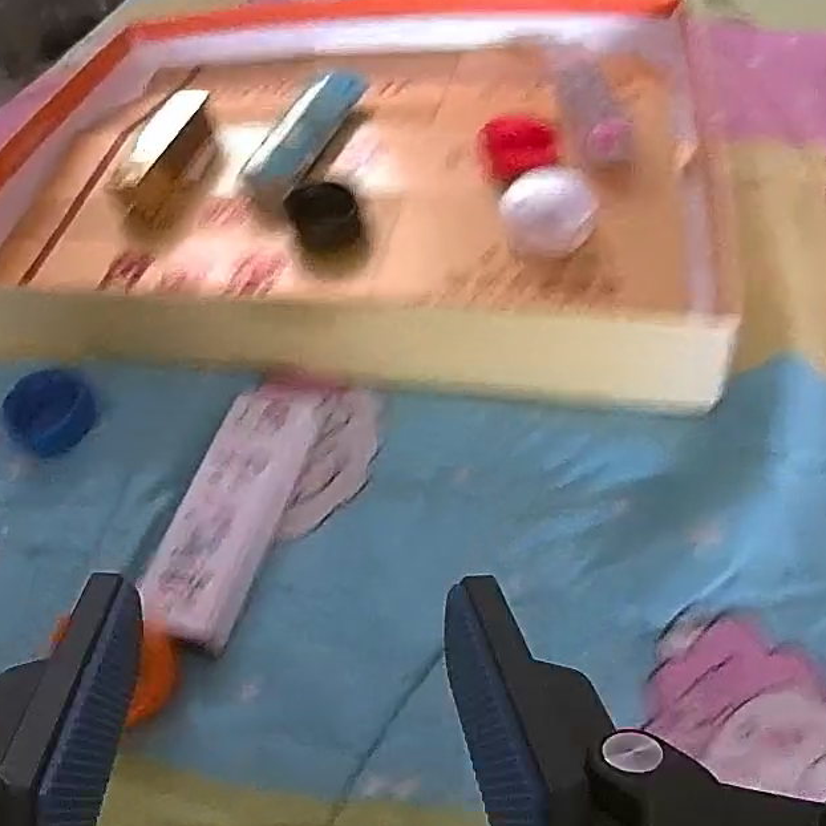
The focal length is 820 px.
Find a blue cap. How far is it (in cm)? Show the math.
Position in the image: (52, 411)
Edges: (17, 443), (82, 377)
Apparent size = √((82 − 17)² + (443 − 377)²) = 93 px
True size ≈ 3.0 cm
Distance from the camera = focal length × true size ÷ apparent size = 820 × 3.0 ÷ 93 = 26.5 cm
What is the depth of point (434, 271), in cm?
27.0
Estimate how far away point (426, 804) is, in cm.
15.6
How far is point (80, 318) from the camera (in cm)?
26.6
